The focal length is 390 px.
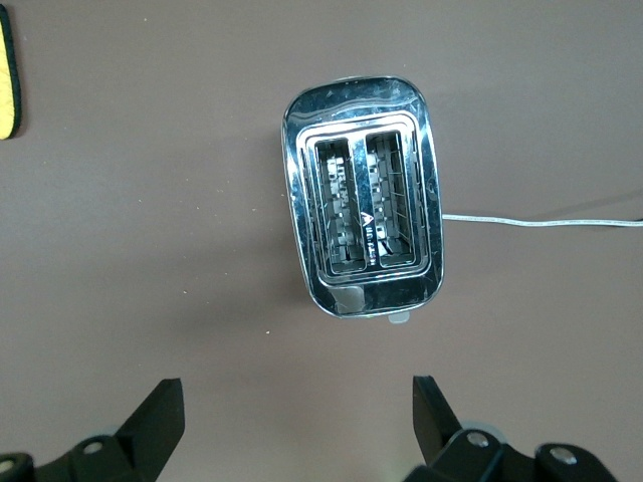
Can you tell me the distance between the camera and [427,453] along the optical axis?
0.130 meters

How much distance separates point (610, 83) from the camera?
54.0 cm

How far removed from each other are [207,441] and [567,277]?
63.9 cm

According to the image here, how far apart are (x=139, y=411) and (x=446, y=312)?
1.778ft

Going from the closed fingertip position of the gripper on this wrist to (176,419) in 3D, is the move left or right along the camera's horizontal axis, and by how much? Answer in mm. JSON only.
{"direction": "left", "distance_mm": 46}

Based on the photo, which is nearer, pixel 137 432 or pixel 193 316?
pixel 137 432

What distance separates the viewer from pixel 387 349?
2.029 feet

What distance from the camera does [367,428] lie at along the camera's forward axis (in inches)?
25.29

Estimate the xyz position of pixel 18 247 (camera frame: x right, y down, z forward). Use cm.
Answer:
(-48.0, 0.8, 60.5)

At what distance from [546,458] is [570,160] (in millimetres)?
580

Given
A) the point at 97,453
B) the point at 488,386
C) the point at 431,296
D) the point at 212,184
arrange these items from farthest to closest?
the point at 488,386 → the point at 212,184 → the point at 431,296 → the point at 97,453

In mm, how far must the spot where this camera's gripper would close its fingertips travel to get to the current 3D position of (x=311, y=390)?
504

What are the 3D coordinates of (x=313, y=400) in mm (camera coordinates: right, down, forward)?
(-17, 259, 637)

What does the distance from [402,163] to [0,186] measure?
0.608 m

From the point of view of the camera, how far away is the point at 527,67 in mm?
540

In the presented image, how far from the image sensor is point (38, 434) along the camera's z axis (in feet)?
2.166

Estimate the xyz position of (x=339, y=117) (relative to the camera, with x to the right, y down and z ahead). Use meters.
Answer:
(0.015, -0.124, 0.385)

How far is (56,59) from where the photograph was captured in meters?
0.560

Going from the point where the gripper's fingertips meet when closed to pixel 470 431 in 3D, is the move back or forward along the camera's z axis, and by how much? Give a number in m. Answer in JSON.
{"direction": "back", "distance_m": 0.056}

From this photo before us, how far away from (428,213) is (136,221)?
1.440 ft

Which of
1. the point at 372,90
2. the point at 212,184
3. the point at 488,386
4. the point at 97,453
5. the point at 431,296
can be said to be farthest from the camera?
the point at 488,386

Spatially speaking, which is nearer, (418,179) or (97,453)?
(97,453)

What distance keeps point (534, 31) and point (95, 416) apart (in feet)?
2.965

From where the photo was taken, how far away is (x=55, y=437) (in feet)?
2.167

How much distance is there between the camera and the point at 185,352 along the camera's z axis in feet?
2.057

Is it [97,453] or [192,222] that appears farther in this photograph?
[192,222]

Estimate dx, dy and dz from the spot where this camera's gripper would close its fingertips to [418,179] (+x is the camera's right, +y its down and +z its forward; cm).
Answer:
(10.8, -12.5, 23.7)
